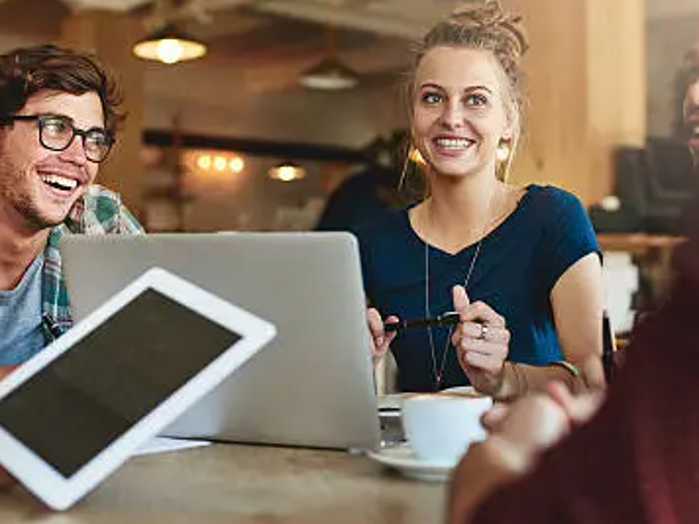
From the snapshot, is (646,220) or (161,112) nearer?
(646,220)

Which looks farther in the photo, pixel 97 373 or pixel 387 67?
pixel 387 67

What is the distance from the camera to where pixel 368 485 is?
1.34 meters

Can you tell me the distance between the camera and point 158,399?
121 centimetres

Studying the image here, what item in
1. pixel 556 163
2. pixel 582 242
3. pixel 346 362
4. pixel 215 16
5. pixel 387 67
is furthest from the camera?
pixel 387 67

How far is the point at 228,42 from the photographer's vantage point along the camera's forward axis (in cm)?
1167

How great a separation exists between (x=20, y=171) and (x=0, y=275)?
214 mm

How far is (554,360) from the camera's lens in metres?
2.45

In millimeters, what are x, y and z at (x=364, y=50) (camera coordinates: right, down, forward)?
(156, -2252, 11966)

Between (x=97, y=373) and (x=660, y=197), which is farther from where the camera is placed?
(x=660, y=197)

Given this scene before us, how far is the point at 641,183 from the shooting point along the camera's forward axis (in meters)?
5.23

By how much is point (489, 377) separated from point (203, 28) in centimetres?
912

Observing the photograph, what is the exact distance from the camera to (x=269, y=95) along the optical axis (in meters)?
13.6

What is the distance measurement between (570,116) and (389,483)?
403cm

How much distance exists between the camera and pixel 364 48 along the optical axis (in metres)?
11.9

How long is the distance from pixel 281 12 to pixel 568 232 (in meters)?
7.46

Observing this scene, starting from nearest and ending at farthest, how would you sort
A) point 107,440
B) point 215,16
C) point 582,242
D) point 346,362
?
1. point 107,440
2. point 346,362
3. point 582,242
4. point 215,16

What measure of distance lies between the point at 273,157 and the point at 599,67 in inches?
353

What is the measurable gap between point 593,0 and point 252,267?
405 centimetres

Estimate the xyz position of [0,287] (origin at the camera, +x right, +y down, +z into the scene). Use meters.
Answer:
(-0.69, 0.05, 2.22)

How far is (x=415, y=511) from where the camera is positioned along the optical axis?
122 cm

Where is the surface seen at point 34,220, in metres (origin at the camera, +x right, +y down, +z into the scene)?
(-0.63, -0.08, 2.23)

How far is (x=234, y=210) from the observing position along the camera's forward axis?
14000 millimetres
